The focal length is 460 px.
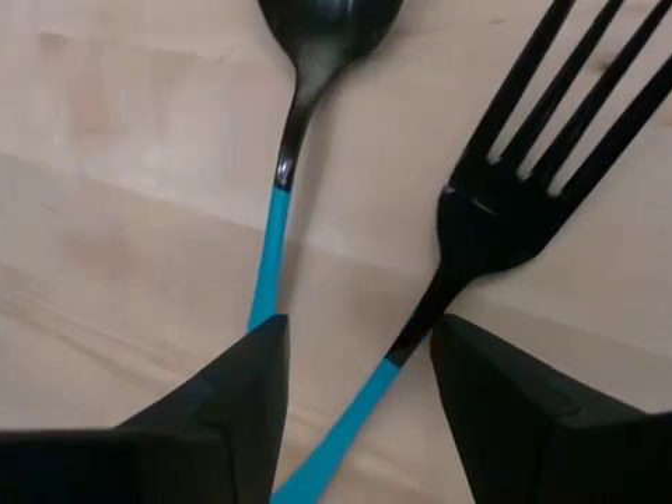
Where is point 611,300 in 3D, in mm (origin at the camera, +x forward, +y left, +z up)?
(91, -54, -10)

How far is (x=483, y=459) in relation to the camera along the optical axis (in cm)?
7.9

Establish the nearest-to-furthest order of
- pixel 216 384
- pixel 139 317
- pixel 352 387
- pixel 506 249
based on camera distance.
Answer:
pixel 216 384
pixel 506 249
pixel 352 387
pixel 139 317

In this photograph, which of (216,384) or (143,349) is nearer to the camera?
(216,384)

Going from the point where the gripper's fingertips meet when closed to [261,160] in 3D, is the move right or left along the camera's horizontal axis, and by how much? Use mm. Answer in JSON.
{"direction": "left", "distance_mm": 25}

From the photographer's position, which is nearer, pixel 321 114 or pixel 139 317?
pixel 321 114

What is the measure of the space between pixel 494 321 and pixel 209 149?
0.083m

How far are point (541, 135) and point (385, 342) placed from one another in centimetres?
5.7

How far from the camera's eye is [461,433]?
8.9 centimetres

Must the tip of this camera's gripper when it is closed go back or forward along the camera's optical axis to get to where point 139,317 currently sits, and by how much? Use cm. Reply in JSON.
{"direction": "forward", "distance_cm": 3.1}

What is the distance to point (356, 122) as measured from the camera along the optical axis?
0.103 metres

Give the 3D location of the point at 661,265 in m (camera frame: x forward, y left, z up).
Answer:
(0.087, -0.061, -0.002)

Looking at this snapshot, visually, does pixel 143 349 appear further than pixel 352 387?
Yes

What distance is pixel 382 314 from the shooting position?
11.0 cm

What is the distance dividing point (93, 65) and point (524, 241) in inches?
4.96

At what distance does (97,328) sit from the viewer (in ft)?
0.487

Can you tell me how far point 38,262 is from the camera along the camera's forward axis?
0.504ft

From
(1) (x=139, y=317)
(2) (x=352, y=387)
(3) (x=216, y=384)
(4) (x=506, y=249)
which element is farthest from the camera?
(1) (x=139, y=317)

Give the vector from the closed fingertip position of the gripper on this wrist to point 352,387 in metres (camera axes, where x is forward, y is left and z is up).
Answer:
(0.007, 0.002, -0.016)

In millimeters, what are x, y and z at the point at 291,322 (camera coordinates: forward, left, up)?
(120, 12, -19)

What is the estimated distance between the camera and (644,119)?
0.274ft

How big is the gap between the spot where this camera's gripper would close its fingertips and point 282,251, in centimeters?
2.8

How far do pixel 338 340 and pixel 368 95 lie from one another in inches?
2.35

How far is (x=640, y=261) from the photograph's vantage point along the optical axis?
88 millimetres

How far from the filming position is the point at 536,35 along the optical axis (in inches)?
3.43
